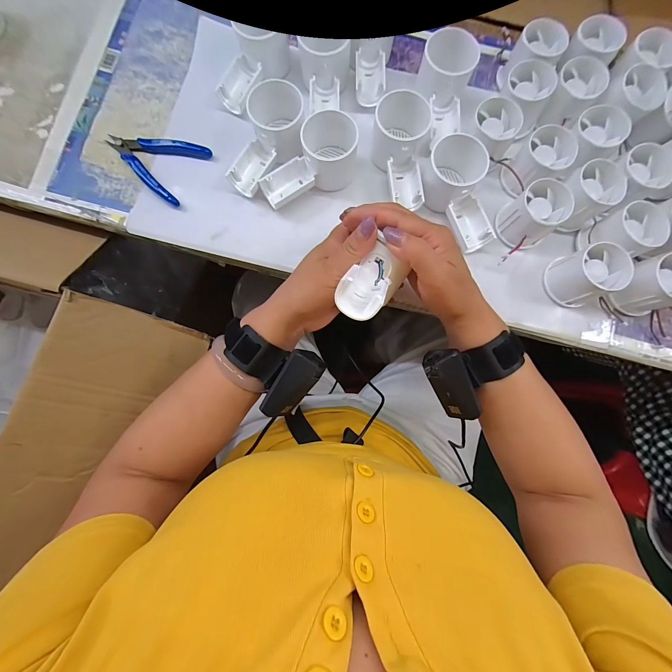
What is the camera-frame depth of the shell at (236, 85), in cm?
35.3
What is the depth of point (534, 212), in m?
0.300
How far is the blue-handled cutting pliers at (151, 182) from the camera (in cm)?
34.8
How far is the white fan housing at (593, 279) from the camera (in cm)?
31.4
